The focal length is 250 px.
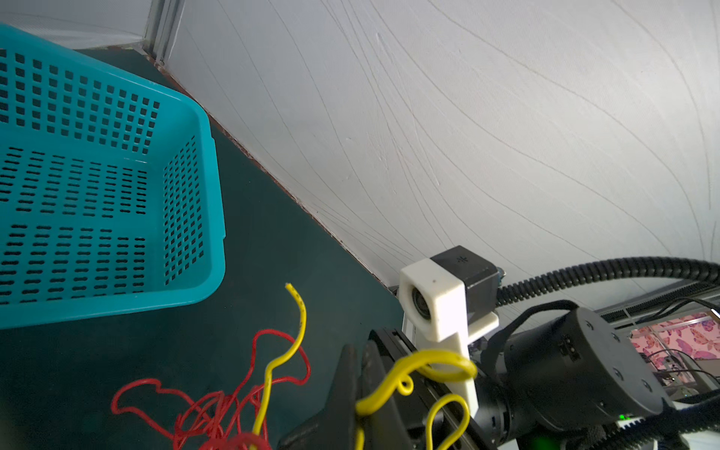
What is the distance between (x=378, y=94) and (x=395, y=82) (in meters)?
0.034

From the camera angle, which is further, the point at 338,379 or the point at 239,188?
the point at 239,188

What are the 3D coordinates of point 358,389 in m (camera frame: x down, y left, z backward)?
(0.048, -0.001, -0.076)

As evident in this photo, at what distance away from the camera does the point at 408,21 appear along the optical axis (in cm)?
38.9

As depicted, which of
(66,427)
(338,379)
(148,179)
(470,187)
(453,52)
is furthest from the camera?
(470,187)

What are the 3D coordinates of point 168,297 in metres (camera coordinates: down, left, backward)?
(0.063, 0.157, -0.211)

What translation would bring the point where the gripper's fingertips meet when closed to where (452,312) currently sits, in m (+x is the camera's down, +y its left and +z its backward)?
(-0.006, -0.048, -0.031)

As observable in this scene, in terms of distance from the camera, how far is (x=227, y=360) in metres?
0.308

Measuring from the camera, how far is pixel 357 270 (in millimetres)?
550

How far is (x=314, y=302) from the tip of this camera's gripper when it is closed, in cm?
35.8

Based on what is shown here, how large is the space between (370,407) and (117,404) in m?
0.302

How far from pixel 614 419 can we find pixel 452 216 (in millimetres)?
396

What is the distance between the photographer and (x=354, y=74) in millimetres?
445

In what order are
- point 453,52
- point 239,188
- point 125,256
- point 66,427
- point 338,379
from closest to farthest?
point 338,379 → point 66,427 → point 125,256 → point 453,52 → point 239,188

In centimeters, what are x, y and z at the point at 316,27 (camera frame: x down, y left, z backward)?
(-30.1, 6.7, -42.7)

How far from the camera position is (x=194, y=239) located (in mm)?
283

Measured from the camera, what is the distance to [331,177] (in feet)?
1.820

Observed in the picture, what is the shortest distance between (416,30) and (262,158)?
390 mm

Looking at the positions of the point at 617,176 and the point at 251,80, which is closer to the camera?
the point at 617,176

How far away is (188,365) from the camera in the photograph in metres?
0.281

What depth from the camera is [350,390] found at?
71mm

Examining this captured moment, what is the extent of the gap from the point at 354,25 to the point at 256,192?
316 mm

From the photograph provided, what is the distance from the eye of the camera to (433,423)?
0.138m

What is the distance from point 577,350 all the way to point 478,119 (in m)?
0.364

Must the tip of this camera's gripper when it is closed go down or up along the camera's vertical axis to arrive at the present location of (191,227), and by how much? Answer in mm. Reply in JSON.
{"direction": "up", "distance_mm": 40}

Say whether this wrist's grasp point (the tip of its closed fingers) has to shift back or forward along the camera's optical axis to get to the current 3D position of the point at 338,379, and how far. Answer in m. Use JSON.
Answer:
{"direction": "back", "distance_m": 0.020}

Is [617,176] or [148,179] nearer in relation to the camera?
[148,179]
